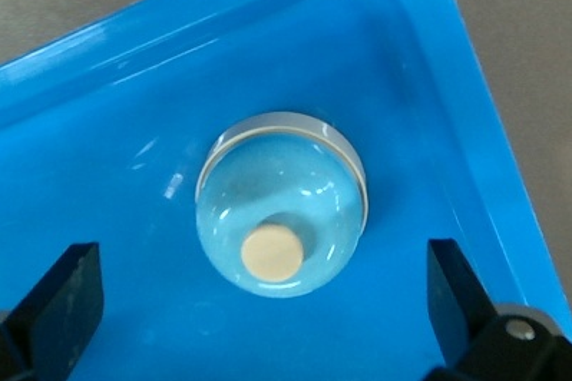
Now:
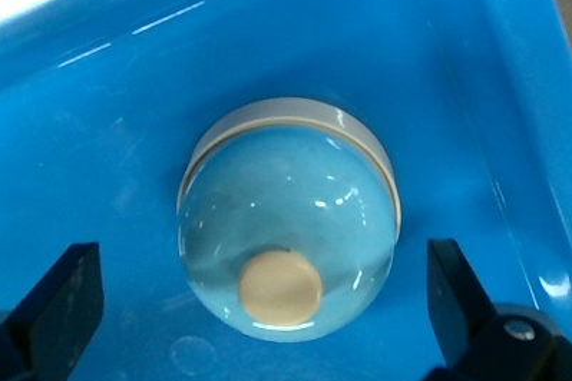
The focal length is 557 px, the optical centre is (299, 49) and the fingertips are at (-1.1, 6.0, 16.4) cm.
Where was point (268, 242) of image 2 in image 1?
[264, 220]
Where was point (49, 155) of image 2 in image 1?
[91, 158]
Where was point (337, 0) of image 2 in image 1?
[318, 38]
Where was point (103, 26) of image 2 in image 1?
[135, 62]
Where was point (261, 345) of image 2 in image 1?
[262, 302]
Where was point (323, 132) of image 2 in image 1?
[306, 138]
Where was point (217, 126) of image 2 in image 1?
[226, 134]
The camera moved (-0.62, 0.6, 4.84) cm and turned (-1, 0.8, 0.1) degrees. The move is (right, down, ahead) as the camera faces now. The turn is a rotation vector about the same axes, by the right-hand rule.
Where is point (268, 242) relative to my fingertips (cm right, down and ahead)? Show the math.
Same point in image 1: (264, 220)
Lens distortion: small
With the camera's turn undone = (264, 220) rotated by (1, -0.8, -0.1) degrees = (257, 210)
Parallax in y = 210 − 242 = -32 px
Pixels from centre = 210 − 49 = 161 px
Depth = (focal length × move down − pixels from centre × move ahead) ÷ parallax = (557 × 0.6 − 161 × 4.84) ÷ (-32) = (334.2 − 779.24) ÷ (-32) = -445.04 ÷ (-32) = 13.9 cm
Right of the camera = (x − centre x) × depth ÷ focal length = (268 − 299) × 13.9 ÷ 557 = -0.8 cm
Down from the camera = (y − centre y) × depth ÷ focal length = (242 − 49) × 13.9 ÷ 557 = 4.8 cm
From the fingertips = (right, down, depth) − fingertips = (-0.8, 4.8, 13.9) − (-1.1, 6.0, 16.4) = (0.3, -1.2, -2.5) cm
Between the fingers? maybe
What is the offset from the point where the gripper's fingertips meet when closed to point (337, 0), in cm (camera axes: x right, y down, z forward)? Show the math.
Same point in image 1: (318, 38)
Lens distortion: small
With the camera's turn undone = (318, 38) rotated by (1, -0.8, -0.1) degrees = (310, 28)
Parallax in y = 28 − 0 = 28 px
Pixels from centre = 28 − 49 = -21 px
Depth = (focal length × move down − pixels from centre × move ahead) ÷ parallax = (557 × 0.6 − (-21) × 4.84) ÷ 28 = (334.2 − (-101.64)) ÷ 28 = 435.84 ÷ 28 = 15.6 cm
Right of the camera = (x − centre x) × depth ÷ focal length = (337 − 299) × 15.6 ÷ 557 = 1.1 cm
Down from the camera = (y − centre y) × depth ÷ focal length = (0 − 49) × 15.6 ÷ 557 = -1.4 cm
From the fingertips = (right, down, depth) − fingertips = (1.1, -1.4, 15.6) − (-1.1, 6.0, 16.4) = (2.2, -7.4, -0.8) cm
Between the fingers? no
